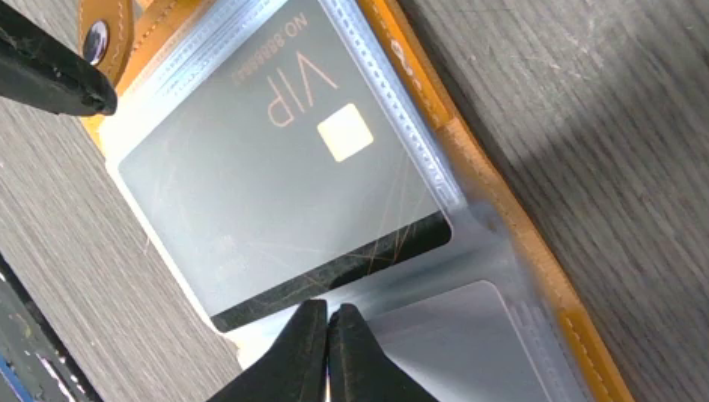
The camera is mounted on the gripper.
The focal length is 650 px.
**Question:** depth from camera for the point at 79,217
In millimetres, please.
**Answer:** 219

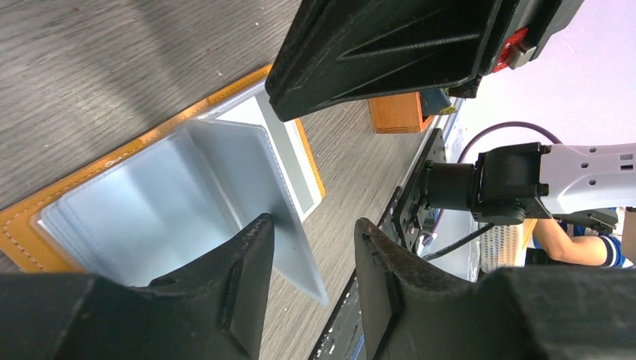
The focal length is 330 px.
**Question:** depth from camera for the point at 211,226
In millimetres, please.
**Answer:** 166

